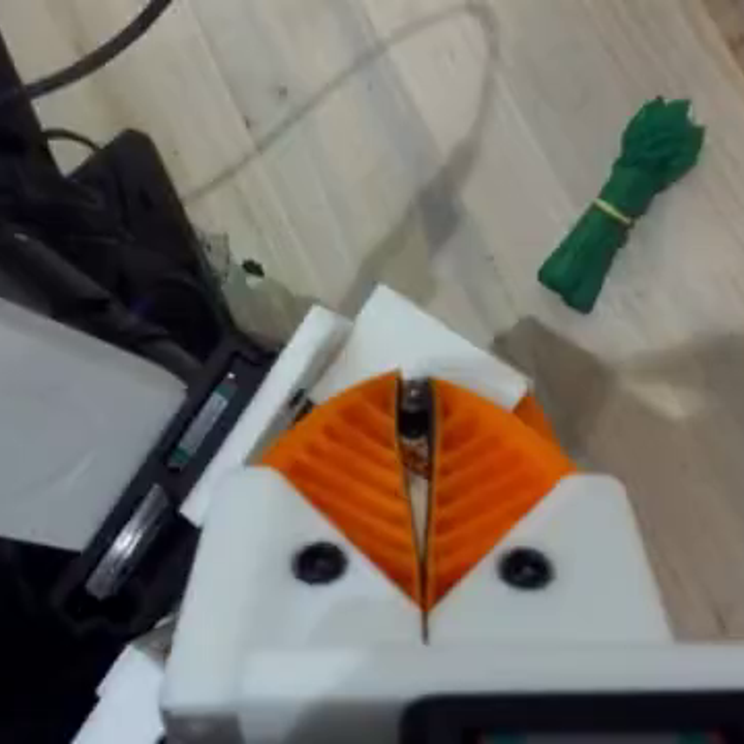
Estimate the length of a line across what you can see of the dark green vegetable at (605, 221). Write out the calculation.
True size ~ 9.7 cm
Opposite edges: (556, 292), (689, 103)
Size in pixels = sqrt((689 - 556)**2 + (292 - 103)**2) = 231 px
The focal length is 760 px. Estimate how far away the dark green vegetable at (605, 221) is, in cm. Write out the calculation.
Distance = focal length * true size / size in pixels = 760 * 9.7 / 231 = 31.9 cm
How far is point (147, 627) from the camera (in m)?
0.227
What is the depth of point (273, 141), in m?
0.423
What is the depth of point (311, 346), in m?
0.207
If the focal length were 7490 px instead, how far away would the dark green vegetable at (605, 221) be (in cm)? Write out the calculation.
Distance = focal length * true size / size in pixels = 7490 * 9.7 / 231 = 314.5 cm
